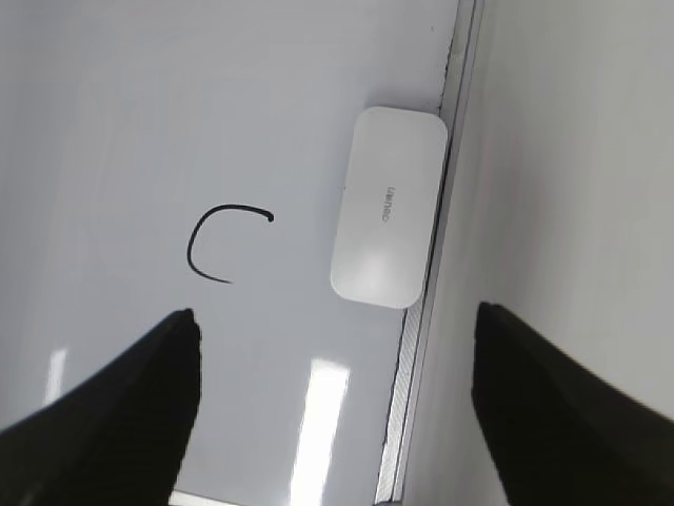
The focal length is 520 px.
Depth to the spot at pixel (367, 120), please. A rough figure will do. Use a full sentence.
Along the camera's viewing axis, the spot at pixel (367, 120) is 35 cm out.
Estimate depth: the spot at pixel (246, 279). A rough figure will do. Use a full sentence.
The spot at pixel (246, 279) sits 37 cm from the camera.
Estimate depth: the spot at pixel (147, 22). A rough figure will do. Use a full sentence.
From the lens, the spot at pixel (147, 22) is about 39 cm away.
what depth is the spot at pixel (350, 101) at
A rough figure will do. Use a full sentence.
Seen from the camera, the spot at pixel (350, 101) lies at a depth of 37 cm.
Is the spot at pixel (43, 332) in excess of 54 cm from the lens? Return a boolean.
false
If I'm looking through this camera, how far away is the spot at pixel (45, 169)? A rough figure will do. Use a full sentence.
From the look of it, the spot at pixel (45, 169) is 40 cm from the camera.
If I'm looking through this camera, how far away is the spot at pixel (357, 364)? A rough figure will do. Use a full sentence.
The estimated depth of the spot at pixel (357, 364) from the camera is 36 cm.
